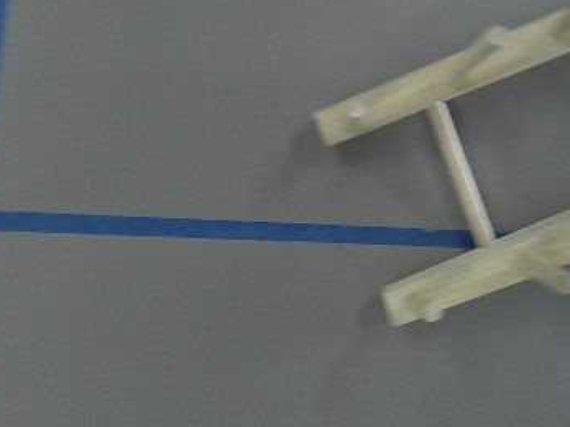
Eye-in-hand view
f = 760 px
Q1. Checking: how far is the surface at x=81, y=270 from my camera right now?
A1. Maybe 0.408 m.

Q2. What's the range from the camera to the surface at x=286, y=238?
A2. It's roughly 0.412 m from the lens.

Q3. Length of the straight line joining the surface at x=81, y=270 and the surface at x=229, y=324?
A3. Roughly 0.080 m.

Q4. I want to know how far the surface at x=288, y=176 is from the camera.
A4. About 0.412 m from the camera.

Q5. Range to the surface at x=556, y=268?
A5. The depth is 0.386 m.

